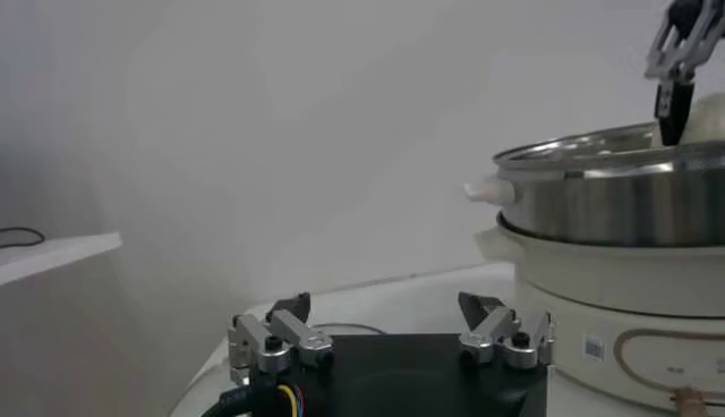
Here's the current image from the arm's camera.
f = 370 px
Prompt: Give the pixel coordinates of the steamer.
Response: (x=612, y=193)

